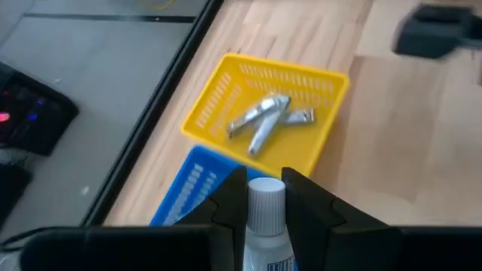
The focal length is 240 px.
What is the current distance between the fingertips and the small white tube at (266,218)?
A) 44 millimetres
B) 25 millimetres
B)
